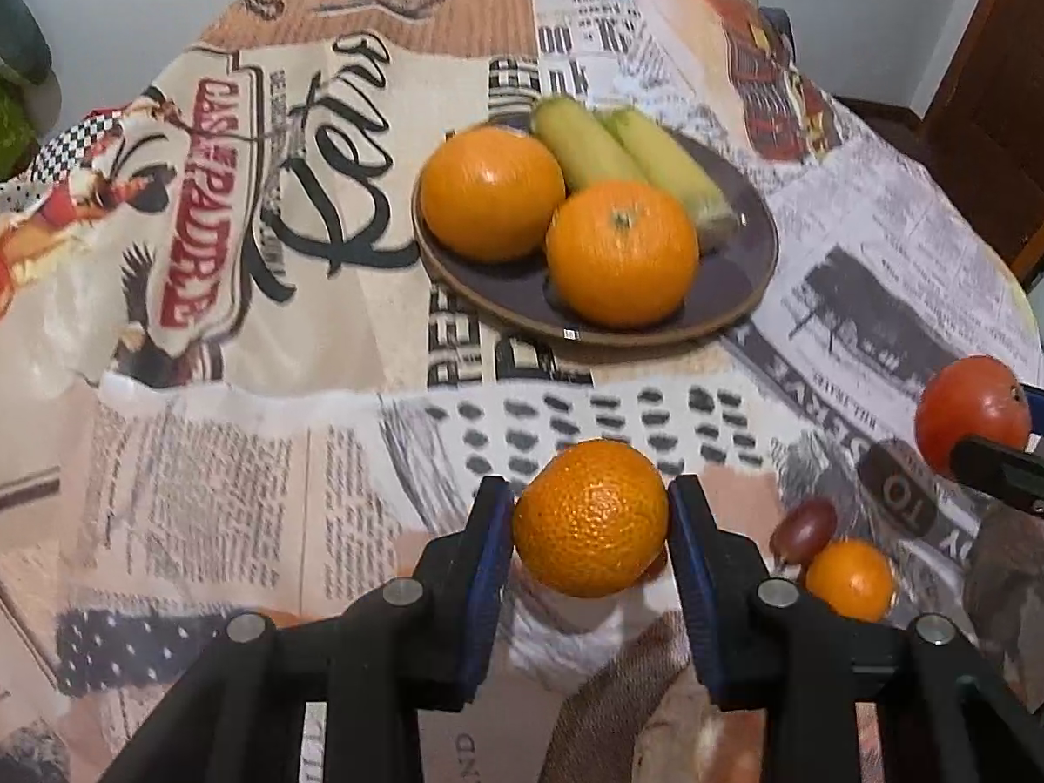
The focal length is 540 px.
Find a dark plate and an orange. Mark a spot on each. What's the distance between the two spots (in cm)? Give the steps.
Dark plate: at (734, 274), depth ≈ 26.4 cm
Orange: at (594, 515), depth ≈ 10.3 cm
Offset across the image ≈ 10.2 cm
Depth offset = 26.4 - 10.3 = 16.1 cm
Straight-line distance = sqrt(offset across the image^2 + depth offset^2) = sqrt(10.2^2 + 16.1^2) = 19.1 cm
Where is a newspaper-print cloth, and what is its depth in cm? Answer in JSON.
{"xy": [232, 235], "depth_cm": 24.4}
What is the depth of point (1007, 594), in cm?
17.7
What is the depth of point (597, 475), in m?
0.108
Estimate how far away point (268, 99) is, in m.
0.318
